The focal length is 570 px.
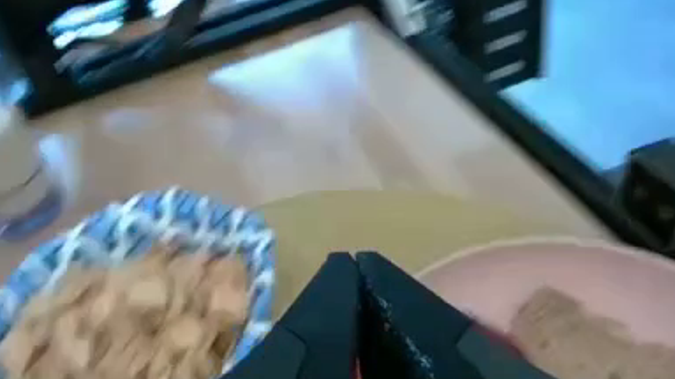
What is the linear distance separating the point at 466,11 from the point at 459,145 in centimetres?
32.9

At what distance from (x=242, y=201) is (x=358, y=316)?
36.1cm

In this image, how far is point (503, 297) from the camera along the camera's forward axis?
0.310 metres

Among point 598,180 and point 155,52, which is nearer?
point 598,180

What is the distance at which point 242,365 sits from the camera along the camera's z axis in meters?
0.064

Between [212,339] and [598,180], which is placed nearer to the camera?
[212,339]

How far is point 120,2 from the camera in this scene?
766 millimetres

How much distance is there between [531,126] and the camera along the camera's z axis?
0.439 metres

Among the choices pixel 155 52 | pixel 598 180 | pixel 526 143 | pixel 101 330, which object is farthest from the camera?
pixel 155 52

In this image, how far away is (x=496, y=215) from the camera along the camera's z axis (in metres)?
0.373

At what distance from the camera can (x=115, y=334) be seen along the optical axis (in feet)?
0.951

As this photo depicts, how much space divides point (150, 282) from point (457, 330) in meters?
0.259

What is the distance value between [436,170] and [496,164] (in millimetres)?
42

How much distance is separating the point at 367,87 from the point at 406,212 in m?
0.175

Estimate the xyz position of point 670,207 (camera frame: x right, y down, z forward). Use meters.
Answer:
(0.170, 0.009, 0.304)

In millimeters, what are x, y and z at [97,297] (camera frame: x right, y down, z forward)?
(-129, 58, 298)

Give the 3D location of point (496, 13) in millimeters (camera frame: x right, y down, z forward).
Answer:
(196, -220, 721)

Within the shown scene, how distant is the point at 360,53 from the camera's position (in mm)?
576

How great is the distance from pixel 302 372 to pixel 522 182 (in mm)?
358

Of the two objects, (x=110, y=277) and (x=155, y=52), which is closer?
(x=110, y=277)

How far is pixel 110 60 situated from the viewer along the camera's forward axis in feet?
2.051

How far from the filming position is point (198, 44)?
61.8 centimetres

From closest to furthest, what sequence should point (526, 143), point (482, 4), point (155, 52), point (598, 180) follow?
point (598, 180) → point (526, 143) → point (155, 52) → point (482, 4)
